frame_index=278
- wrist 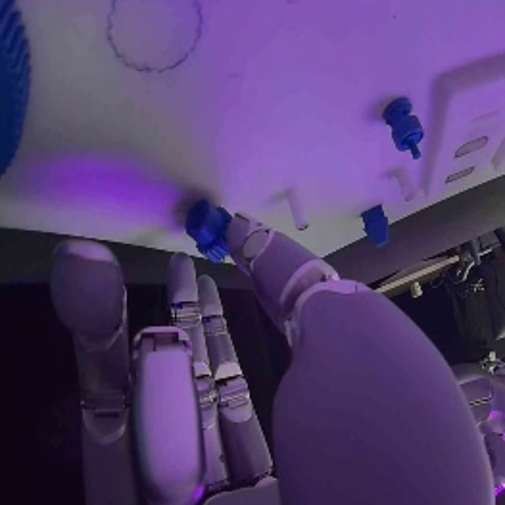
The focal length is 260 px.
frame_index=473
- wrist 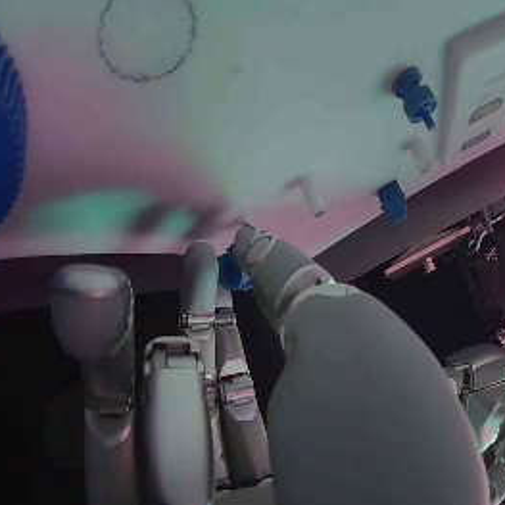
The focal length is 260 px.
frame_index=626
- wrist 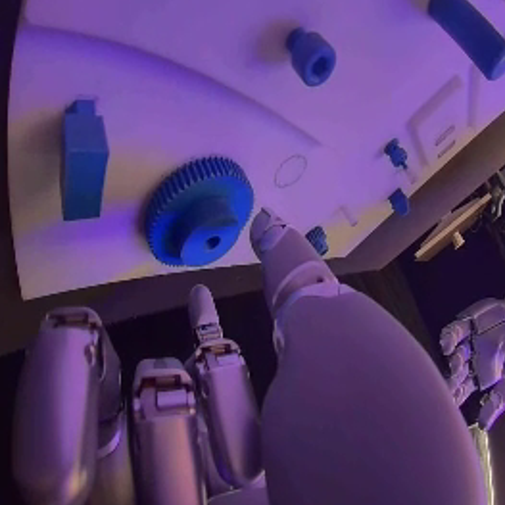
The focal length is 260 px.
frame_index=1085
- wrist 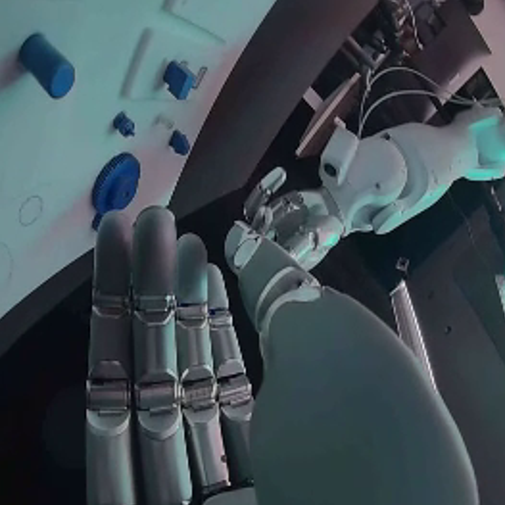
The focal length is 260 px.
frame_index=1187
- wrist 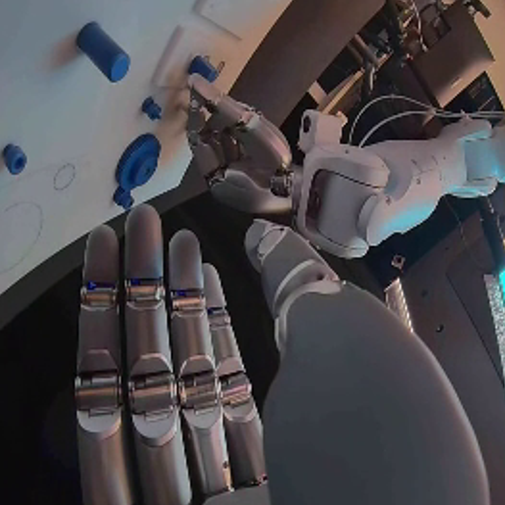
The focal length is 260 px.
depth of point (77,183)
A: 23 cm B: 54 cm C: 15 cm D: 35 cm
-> A
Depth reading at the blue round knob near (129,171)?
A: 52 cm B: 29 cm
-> B
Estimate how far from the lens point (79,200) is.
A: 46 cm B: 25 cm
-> B
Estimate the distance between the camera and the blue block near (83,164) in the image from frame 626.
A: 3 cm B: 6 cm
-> B
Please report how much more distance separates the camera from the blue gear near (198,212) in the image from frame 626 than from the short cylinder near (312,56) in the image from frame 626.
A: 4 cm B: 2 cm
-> A
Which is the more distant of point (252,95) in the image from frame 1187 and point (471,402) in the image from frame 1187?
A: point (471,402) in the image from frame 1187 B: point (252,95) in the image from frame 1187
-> A
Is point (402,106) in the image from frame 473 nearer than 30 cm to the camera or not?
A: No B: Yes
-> B
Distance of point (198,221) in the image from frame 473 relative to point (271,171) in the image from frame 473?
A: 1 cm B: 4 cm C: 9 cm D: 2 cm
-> B
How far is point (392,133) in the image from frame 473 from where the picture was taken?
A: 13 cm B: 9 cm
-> A
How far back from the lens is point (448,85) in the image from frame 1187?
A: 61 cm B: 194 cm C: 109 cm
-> C
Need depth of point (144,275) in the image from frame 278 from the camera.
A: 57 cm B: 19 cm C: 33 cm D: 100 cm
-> B
